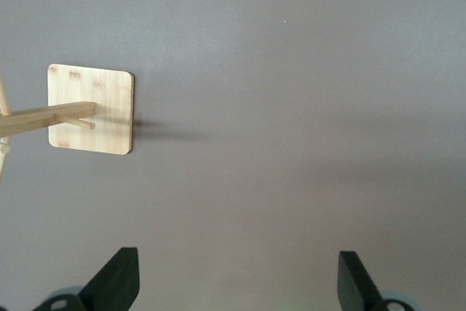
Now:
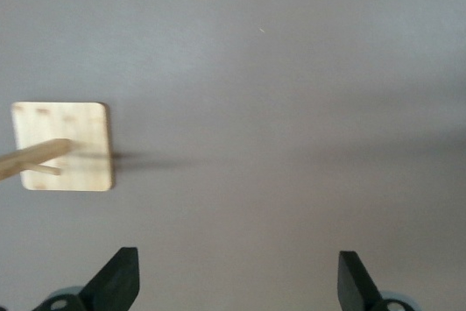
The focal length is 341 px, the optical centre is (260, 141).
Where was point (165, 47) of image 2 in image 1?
[195, 27]
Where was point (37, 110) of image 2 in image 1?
[69, 73]
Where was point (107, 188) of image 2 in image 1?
[125, 152]
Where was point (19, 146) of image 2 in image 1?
[50, 104]
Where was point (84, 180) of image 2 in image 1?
[105, 143]
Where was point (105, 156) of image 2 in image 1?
[127, 122]
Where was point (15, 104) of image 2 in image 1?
[50, 65]
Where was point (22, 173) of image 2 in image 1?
[49, 129]
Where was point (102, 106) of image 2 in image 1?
[130, 75]
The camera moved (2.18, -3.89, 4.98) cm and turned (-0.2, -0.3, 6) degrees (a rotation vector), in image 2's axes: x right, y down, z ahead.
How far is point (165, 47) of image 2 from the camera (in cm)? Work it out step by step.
Match in image 1: (195, 27)
Lens distortion: small
With the camera's turn undone = (195, 27) rotated by (0.2, 0.3, -6) degrees = (185, 33)
Parallax in x = 185 - 165 = 20 px
Pixels from centre = 185 - 260 = -75 px
Depth = (focal length × move right - pixels from centre × move ahead) / parallax = (341 × 2.18 - (-75) × 4.98) / 20 = (743.38 - (-373.5)) / 20 = 1116.88 / 20 = 55.8 cm
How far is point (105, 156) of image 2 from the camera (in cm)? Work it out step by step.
Match in image 1: (127, 122)
Lens distortion: small
With the camera's turn undone = (127, 122) rotated by (0.2, 0.3, -6) degrees = (128, 135)
Parallax in x = 128 - 105 = 23 px
Pixels from centre = 128 - 260 = -132 px
Depth = (focal length × move right - pixels from centre × move ahead) / parallax = (341 × 2.18 - (-132) × 4.98) / 23 = (743.38 - (-657.36)) / 23 = 1400.74 / 23 = 60.9 cm
